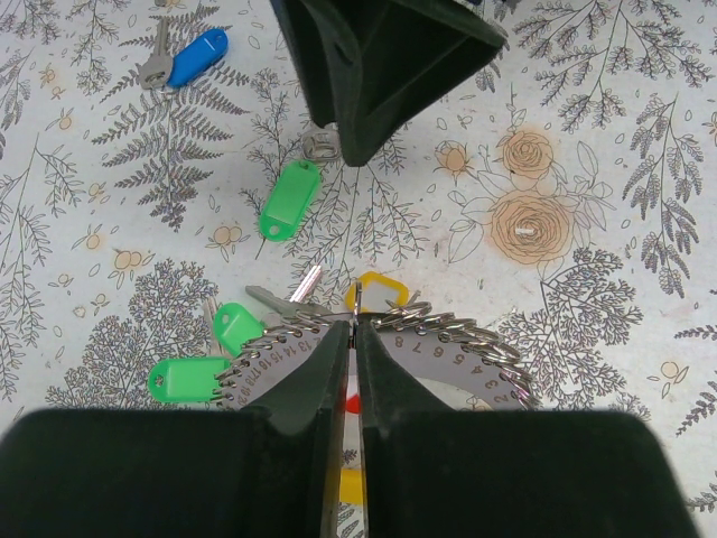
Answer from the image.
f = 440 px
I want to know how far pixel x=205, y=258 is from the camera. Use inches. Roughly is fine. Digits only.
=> 9
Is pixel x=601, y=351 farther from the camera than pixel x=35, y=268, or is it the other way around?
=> pixel x=35, y=268
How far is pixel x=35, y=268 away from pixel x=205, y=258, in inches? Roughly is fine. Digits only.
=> 4
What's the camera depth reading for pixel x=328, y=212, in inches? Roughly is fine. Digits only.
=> 9
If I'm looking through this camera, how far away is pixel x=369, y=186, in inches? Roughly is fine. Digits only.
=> 9
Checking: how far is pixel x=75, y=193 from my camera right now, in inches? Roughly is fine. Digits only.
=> 10
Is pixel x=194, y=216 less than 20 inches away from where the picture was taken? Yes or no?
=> Yes.
